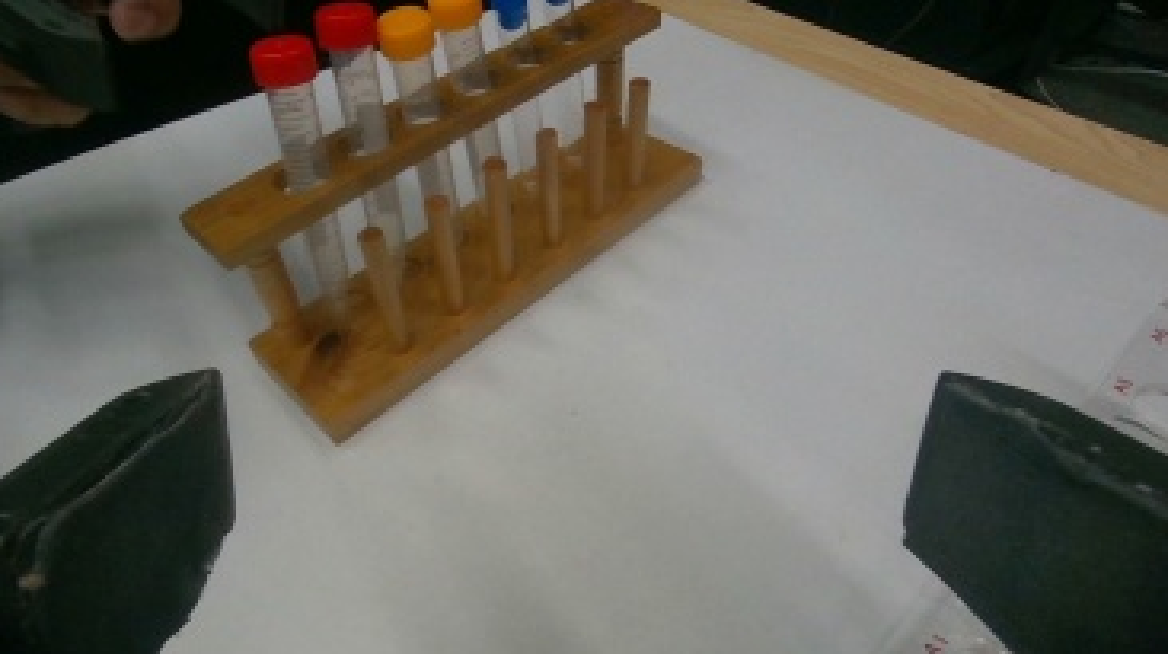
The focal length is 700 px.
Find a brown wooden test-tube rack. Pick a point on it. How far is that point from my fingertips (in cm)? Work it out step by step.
Where the fingertips would meet: at (551, 397), depth ≈ 11.2 cm
Brown wooden test-tube rack: at (429, 304), depth ≈ 30.9 cm
Forward = object depth − fingertip depth = 30.9 − 11.2 = 19.7 cm
Right of the fingertips ≈ -3.9 cm
Down from the fingertips ≈ -3.0 cm
Total distance = √(forward² + right² + down²) = √(19.7² + (-3.9)² + (-3.0)²) = 20.3 cm
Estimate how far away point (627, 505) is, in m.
0.248
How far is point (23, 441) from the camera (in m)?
0.299
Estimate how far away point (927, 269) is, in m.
0.312
